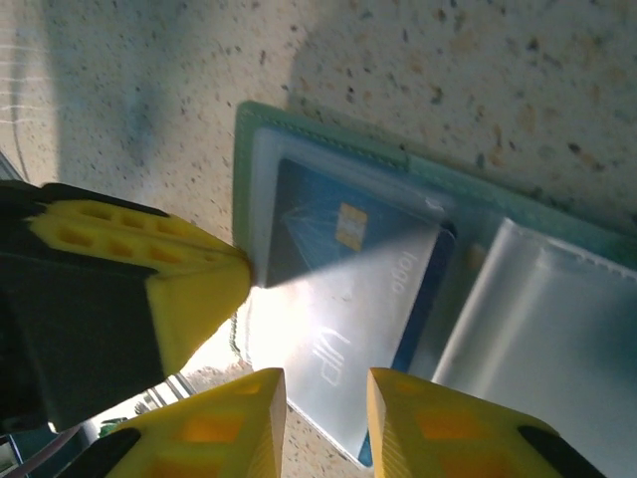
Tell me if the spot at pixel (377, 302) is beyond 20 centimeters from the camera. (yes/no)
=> no
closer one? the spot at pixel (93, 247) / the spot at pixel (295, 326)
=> the spot at pixel (93, 247)
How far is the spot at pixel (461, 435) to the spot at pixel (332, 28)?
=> 9.6 centimeters
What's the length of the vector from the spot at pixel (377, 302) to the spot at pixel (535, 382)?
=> 3.9 centimeters
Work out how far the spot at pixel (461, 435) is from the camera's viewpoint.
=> 6.9 centimeters
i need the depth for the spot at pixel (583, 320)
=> 7.2 centimeters
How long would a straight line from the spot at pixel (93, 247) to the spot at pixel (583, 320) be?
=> 11.8 centimeters
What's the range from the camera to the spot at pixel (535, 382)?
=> 8.1 centimeters
